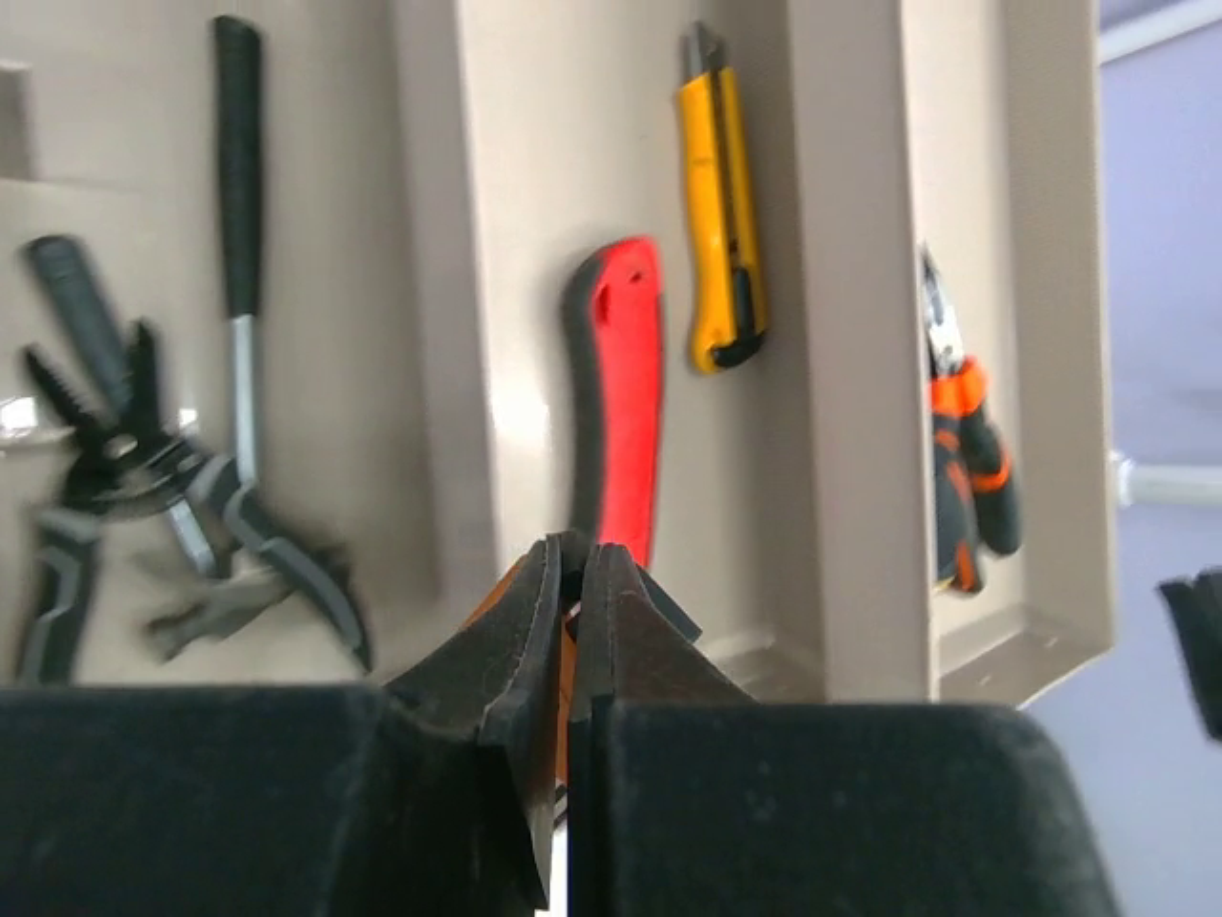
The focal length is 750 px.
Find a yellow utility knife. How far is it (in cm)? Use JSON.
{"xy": [732, 316], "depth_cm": 30.8}
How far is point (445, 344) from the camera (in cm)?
23.7
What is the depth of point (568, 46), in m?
0.27
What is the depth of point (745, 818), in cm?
3.0
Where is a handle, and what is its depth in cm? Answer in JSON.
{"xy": [58, 258], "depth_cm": 28.7}
